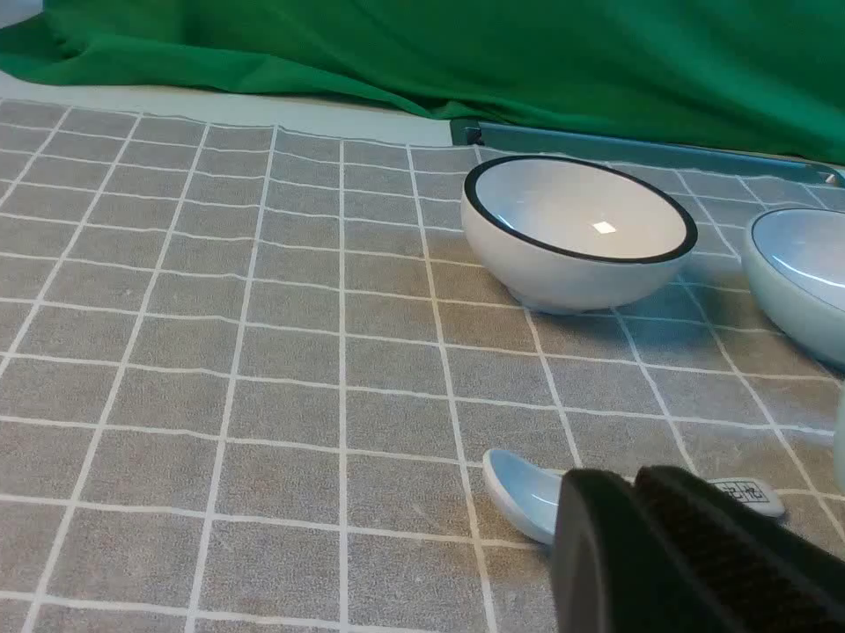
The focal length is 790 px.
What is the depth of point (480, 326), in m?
0.39
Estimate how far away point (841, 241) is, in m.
0.44
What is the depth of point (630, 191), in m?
0.42
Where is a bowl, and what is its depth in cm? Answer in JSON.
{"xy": [580, 234], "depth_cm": 42.9}
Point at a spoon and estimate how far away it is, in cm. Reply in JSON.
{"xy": [521, 484], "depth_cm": 28.0}
